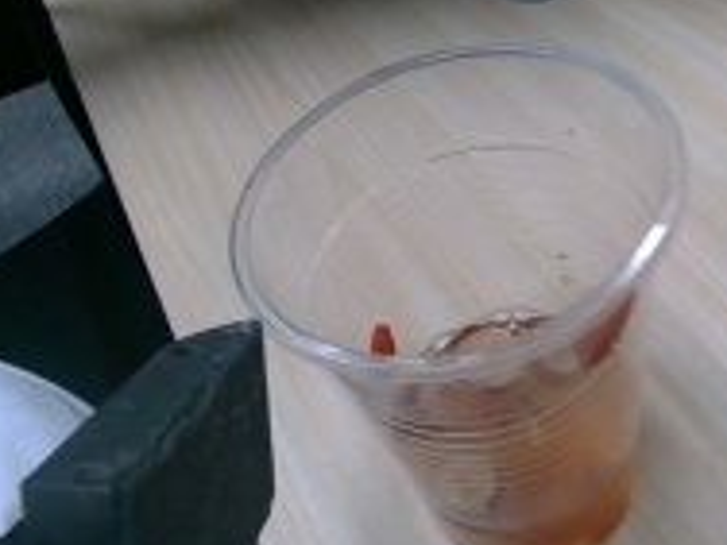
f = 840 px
Query: Estimate depth: the point at (x=717, y=500). Tell me briefly.
Result: About 6.9 inches from the camera.
Query: Please identify which of the point at (x=334, y=311) and the point at (x=183, y=59) is nearest the camera. Tell me briefly.
Result: The point at (x=334, y=311), it seems.
Query: Need the farther of the point at (x=682, y=415) and the point at (x=79, y=94) from the camera. Answer in a sentence.
Result: That would be the point at (x=79, y=94).
